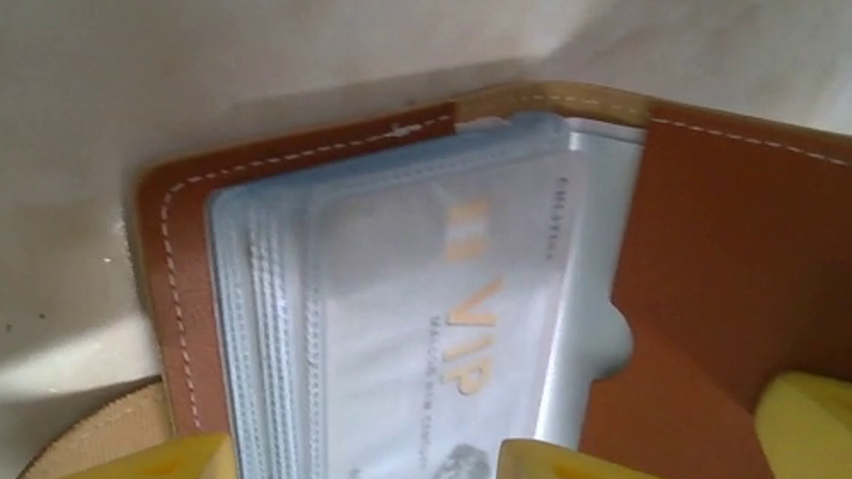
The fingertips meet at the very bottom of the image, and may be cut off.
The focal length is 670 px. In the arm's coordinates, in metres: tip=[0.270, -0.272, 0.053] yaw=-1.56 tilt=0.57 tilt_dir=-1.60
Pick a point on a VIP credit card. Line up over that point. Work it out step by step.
VIP credit card: at (425, 323)
Where the gripper would land: (280, 363)
Gap right in the image ≈ 0.028 m
Gap up in the image ≈ 0.001 m
Image right, in the arm's axes = (cos(yaw), sin(yaw)) = (cos(-1.56), sin(-1.56)) = (0.011, -1.000)
Image up, in the arm's axes = (-sin(yaw), cos(yaw)) = (1.000, 0.011)
Move = gap right × image right + gap up × image up = 0.028 × (0.011, -1.000) + 0.001 × (1.000, 0.011) = (0.001, -0.028) m
Goal = tip + move = (0.270, -0.272) + (0.001, -0.028) = (0.271, -0.300) m
Length of the move = √(0.001² + (-0.028)²) = 0.028 m
Lined up already (within 0.02 m)? 0.028 ≥ 0.02, so no
